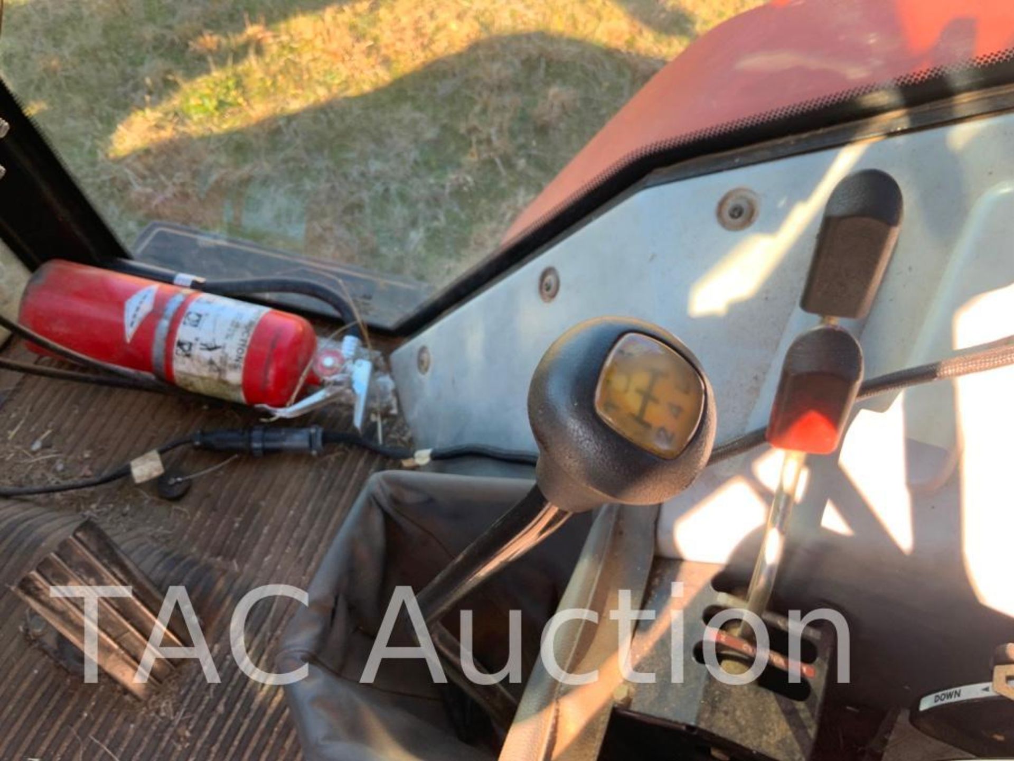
What size is the black lever grip at column 854, row 244 along its longest edge? Spell it out. Answer: eight centimetres
Set the gripper width for the black lever grip at column 854, row 244: how wide is it? Spell it out. Answer: four centimetres
width of the black cable connector? Spell it out. Answer: three centimetres
What is the maximum extent of the black cable connector? Spell it out. Answer: eleven centimetres
From where this photo was taken, how far away is the black cable connector? Spell it out. Answer: one hundred four centimetres
